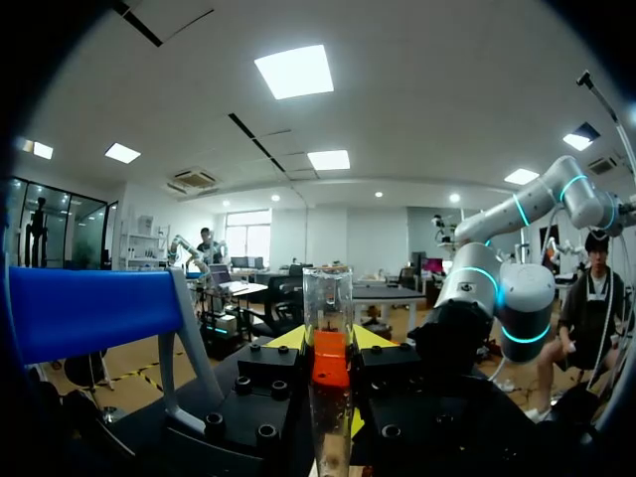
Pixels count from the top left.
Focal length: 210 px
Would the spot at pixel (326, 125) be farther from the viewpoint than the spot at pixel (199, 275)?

No

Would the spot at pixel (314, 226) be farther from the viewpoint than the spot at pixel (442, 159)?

Yes

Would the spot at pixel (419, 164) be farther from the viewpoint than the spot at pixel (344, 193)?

No

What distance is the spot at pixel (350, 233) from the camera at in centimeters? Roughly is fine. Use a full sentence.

The spot at pixel (350, 233) is at a depth of 524 centimeters.

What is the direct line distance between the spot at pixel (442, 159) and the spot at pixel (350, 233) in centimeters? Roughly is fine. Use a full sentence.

The spot at pixel (350, 233) lies at a distance from the spot at pixel (442, 159) of about 295 centimeters.

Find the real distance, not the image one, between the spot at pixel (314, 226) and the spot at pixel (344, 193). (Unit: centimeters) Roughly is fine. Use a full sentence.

The distance separating the spot at pixel (314, 226) and the spot at pixel (344, 193) is roughly 128 centimeters.

